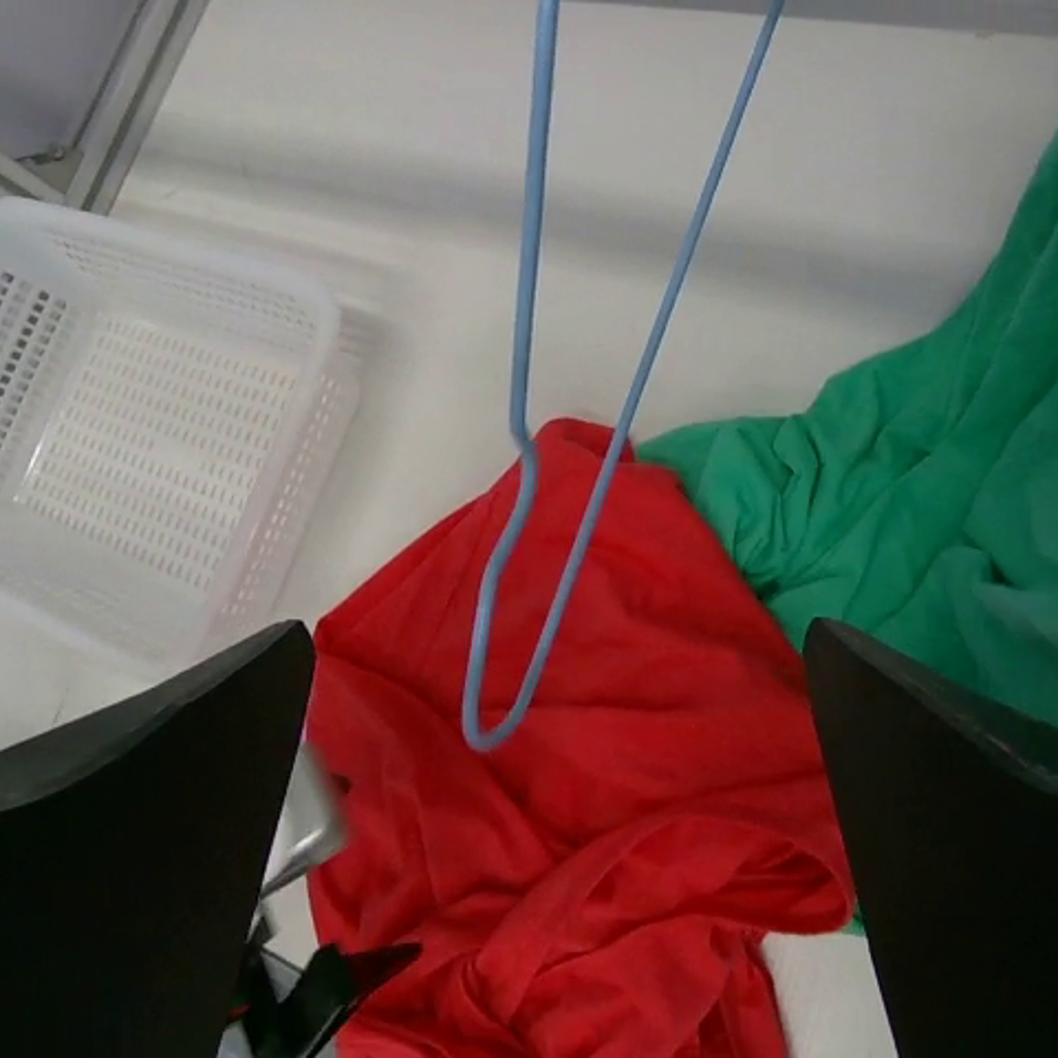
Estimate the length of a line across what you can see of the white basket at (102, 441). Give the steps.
Physical size ≈ 25.9 cm
Edge pixels: (31, 613), (186, 241)
Apparent size = √((186 - 31)² + (613 - 241)²) = 403 px
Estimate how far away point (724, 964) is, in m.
0.430
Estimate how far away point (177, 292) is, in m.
0.621
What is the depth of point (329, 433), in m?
0.581
